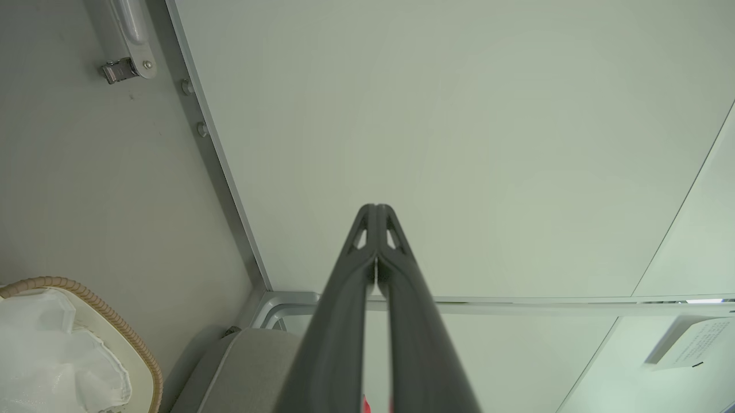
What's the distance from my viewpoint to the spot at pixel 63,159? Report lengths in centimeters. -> Its depth is about 37.5cm.
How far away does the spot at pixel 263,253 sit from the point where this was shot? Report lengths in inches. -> Approximately 31.4in.
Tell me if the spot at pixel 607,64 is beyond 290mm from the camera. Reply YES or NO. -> YES
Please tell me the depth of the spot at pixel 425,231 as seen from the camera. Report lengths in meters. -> Estimated at 0.696m.
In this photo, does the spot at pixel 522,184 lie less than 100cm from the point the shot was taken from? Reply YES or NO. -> YES
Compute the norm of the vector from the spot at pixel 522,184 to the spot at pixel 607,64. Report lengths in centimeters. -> Straight line: 24.8cm.
